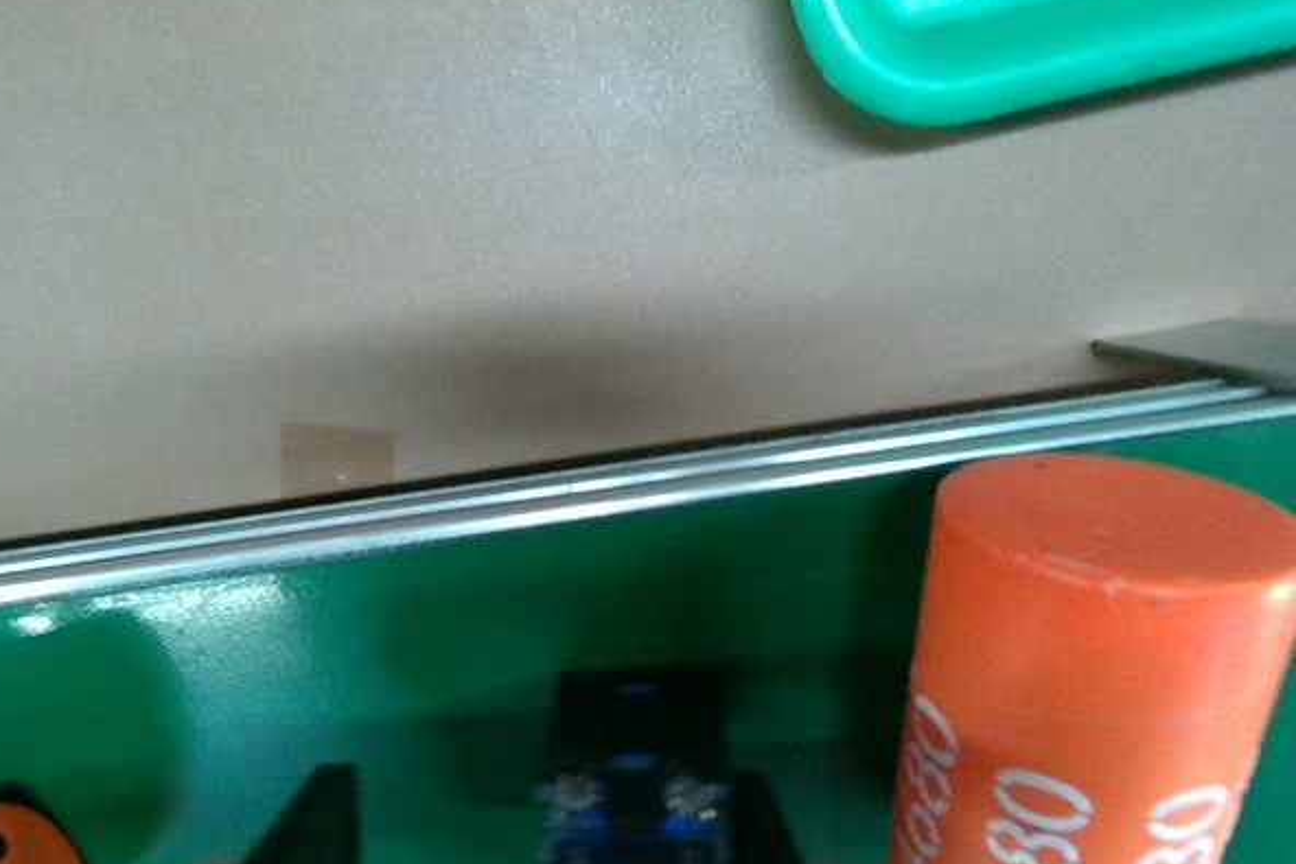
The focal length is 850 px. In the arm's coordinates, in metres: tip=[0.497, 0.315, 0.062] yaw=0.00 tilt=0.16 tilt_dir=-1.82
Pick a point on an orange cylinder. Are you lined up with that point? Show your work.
Orange cylinder: at (1108, 600)
Going straight down, the gripper lands at: (545, 808)
Gap right in the picture ≈ 0.075 m
Gap up in the picture ≈ 0.061 m
Picture right, in the arm's axes = (cos(yaw), sin(yaw)) = (cos(0.00), sin(0.00)) = (1.000, 0.000)
Picture up, in the arm's axes = (-sin(yaw), cos(yaw)) = (0.000, 1.000)
Move = gap right × picture right + gap up × picture up = 0.075 × (1.000, 0.000) + 0.061 × (0.000, 1.000) = (0.075, 0.061) m
Goal = tip + move = (0.497, 0.315) + (0.075, 0.061) = (0.572, 0.376) m
Length of the move = √(0.075² + 0.061²) = 0.097 m
Lined up (within 0.02 m)? 0.097 ≥ 0.02, so no
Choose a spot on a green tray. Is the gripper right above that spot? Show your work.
Green tray: at (918, 47)
Going straight down, the gripper lands at: (545, 808)
Gap right in the picture ≈ 0.076 m
Gap up in the picture ≈ 0.144 m
Picture right, in the arm's axes = (cos(yaw), sin(yaw)) = (cos(0.00), sin(0.00)) = (1.000, 0.000)
Picture up, in the arm's axes = (-sin(yaw), cos(yaw)) = (0.000, 1.000)
Move = gap right × picture right + gap up × picture up = 0.076 × (1.000, 0.000) + 0.144 × (0.000, 1.000) = (0.076, 0.144) m
Goal = tip + move = (0.497, 0.315) + (0.076, 0.144) = (0.573, 0.459) m
Length of the move = √(0.076² + 0.144²) = 0.163 m
Lined up (within 0.02 m)? 0.163 ≥ 0.02, so no
